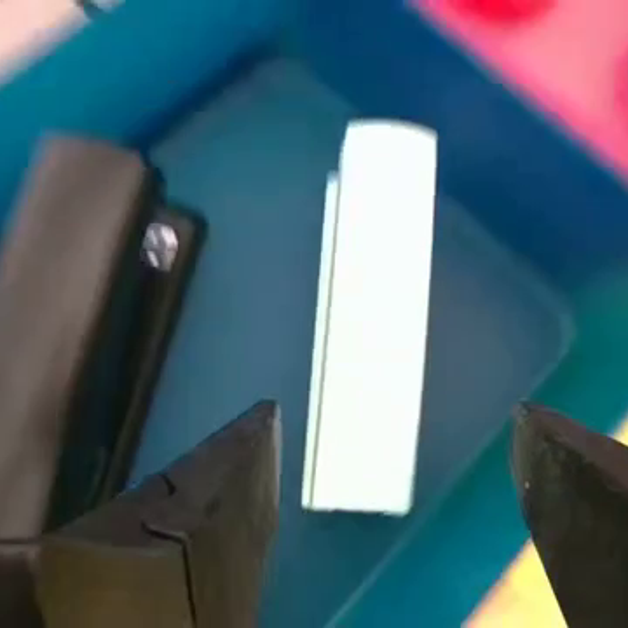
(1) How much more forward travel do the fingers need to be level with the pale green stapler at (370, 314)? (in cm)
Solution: 5.3 cm ahead.
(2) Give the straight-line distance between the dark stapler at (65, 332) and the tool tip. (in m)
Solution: 0.085 m from the fingertips.
